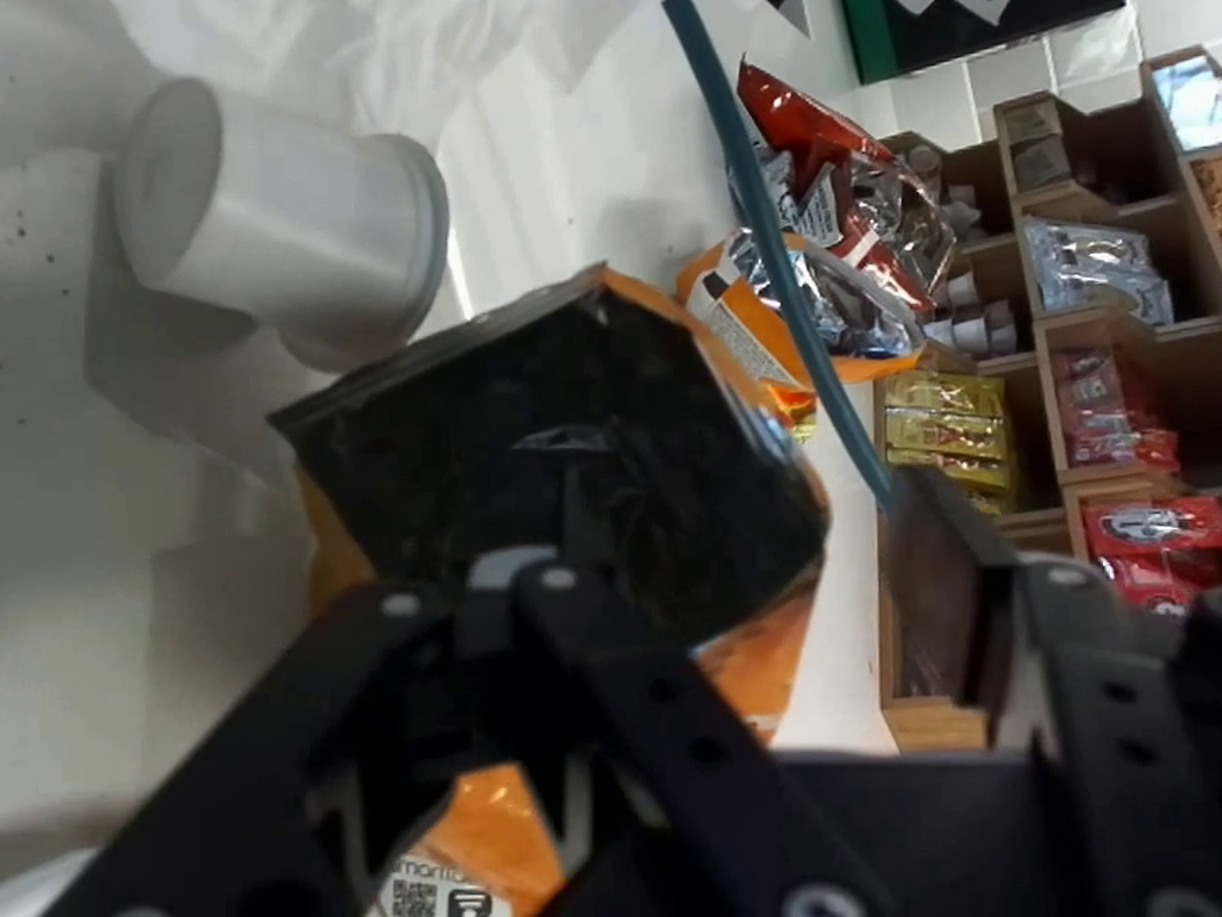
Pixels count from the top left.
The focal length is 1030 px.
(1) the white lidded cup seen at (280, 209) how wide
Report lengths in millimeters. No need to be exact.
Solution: 35 mm
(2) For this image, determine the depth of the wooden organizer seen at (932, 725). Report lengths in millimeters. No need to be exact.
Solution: 665 mm
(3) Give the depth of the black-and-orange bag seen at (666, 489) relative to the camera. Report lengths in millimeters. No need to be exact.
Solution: 164 mm
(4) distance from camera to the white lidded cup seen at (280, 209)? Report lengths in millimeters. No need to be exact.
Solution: 170 mm
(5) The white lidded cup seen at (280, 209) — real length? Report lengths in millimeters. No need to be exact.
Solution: 59 mm
